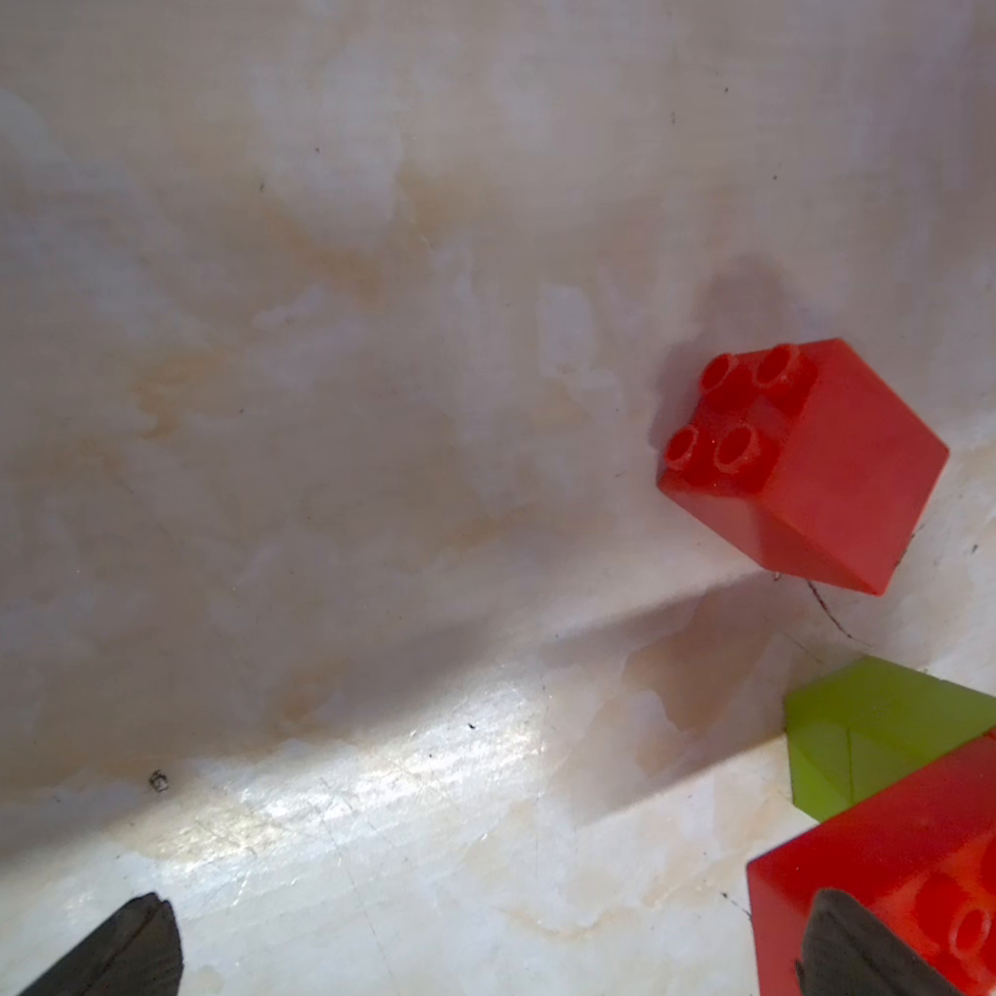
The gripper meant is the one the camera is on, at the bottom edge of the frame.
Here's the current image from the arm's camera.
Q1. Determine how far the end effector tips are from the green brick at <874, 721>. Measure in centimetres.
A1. 11.2 centimetres.

